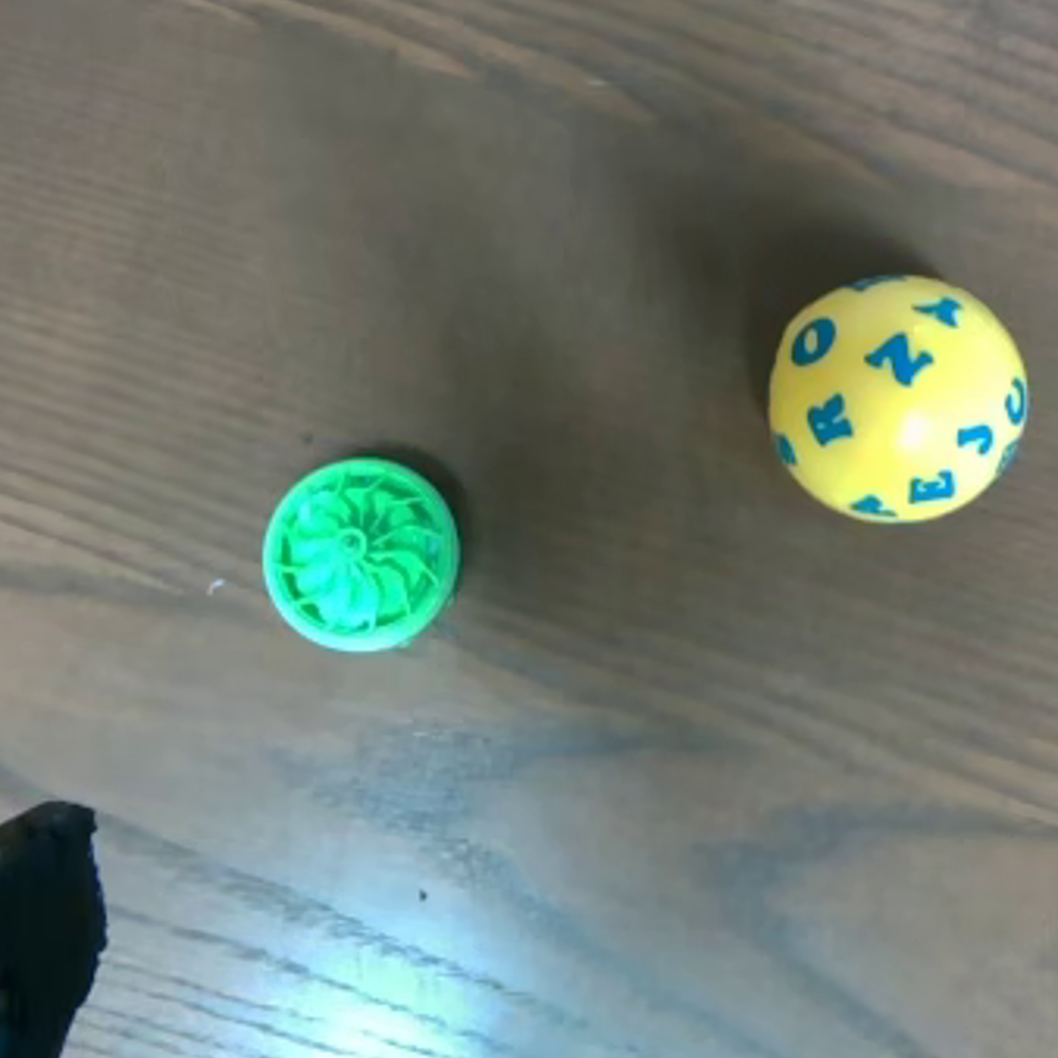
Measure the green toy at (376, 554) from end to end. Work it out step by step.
True span ≈ 5.1 cm
Edges: (264, 554), (458, 554)
Apparent span = 458 − 264 = 194 px
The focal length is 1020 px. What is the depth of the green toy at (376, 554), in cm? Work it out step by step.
Distance = focal length × true span ÷ apparent span = 1020 × 5.1 ÷ 194 = 26.8 cm
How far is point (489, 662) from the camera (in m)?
0.290
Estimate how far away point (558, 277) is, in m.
0.313
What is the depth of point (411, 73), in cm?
32.4
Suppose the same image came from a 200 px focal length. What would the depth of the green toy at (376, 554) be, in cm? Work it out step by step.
Distance = focal length × true span ÷ apparent span = 200 × 5.1 ÷ 194 = 5.3 cm
